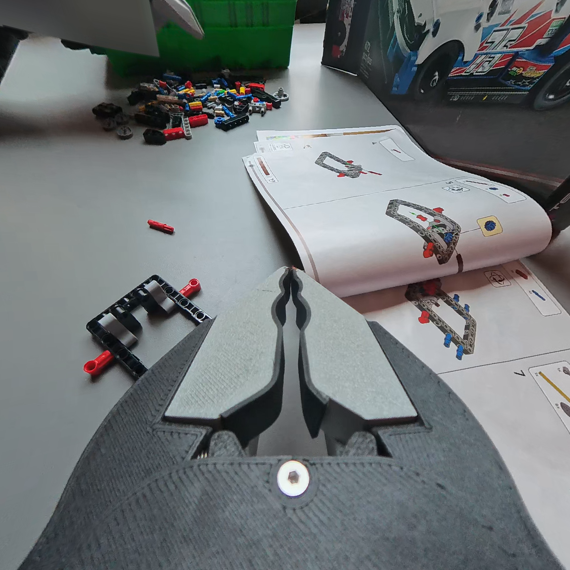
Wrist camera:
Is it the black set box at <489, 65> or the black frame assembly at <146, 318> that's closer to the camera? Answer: The black frame assembly
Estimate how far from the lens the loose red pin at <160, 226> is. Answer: Approx. 23.4 centimeters
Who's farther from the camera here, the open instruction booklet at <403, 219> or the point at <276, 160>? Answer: The point at <276, 160>
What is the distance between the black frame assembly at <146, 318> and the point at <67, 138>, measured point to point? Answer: Approx. 27.2 centimeters
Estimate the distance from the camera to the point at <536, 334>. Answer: Approx. 18.4 centimeters
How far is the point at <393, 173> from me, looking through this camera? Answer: Approx. 27.4 centimeters
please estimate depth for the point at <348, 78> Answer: Approx. 44.5 centimeters
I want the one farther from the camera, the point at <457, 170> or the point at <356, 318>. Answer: The point at <457, 170>
